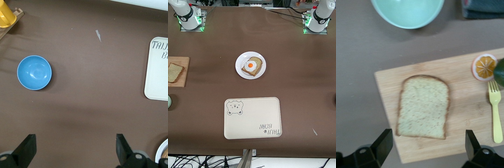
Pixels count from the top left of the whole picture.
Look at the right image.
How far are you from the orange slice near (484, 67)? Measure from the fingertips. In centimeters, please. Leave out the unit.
19.1

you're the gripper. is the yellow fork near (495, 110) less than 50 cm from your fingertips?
Yes.

